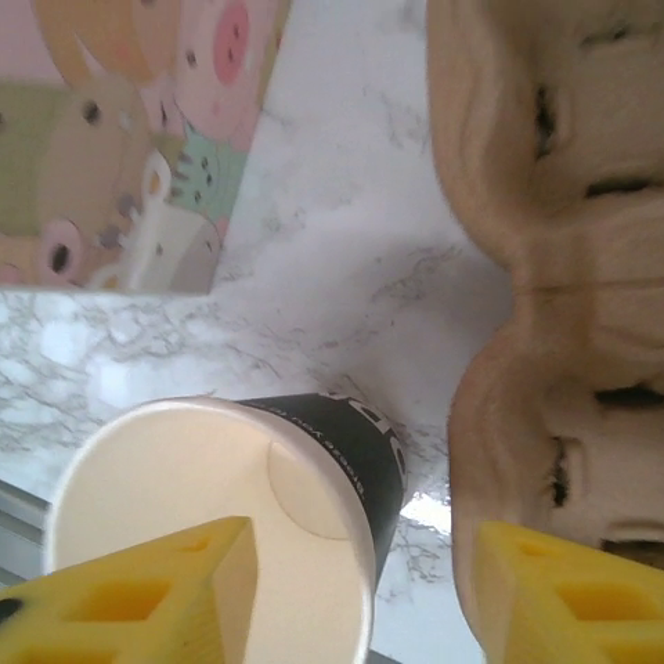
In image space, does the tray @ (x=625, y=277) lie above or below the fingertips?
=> above
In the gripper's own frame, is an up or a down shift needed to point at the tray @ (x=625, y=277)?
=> up
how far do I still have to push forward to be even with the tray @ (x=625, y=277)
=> 5.4 cm
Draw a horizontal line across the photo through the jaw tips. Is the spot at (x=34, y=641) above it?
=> no
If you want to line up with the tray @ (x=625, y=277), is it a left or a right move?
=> right
